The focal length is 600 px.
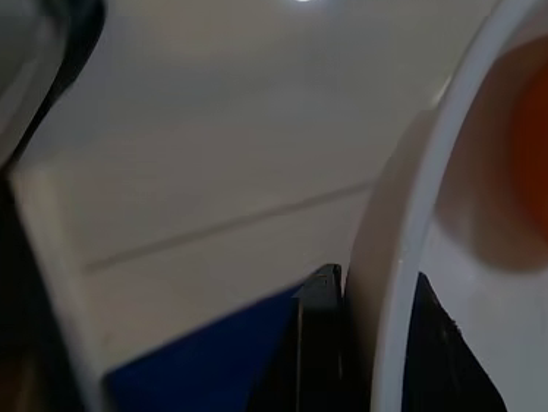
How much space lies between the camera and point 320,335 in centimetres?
7.8

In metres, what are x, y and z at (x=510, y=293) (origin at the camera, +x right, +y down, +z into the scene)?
(0.056, 0.021, 0.140)

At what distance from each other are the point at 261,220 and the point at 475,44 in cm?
62.0

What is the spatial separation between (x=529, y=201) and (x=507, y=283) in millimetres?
23

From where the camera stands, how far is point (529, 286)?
14.2 centimetres

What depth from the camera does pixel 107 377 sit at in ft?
2.382

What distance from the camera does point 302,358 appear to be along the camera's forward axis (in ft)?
0.246

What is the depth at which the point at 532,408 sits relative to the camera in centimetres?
14.5

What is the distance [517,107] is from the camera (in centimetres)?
12.6

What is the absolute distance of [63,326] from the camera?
679 millimetres

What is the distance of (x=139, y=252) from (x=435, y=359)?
2.017ft

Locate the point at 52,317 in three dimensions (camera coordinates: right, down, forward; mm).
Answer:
(-246, 123, 680)

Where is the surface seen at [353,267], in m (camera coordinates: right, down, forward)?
(0.012, 0.009, 0.088)

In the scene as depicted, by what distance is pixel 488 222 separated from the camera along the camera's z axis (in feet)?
0.437

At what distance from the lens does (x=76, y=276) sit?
0.657 meters
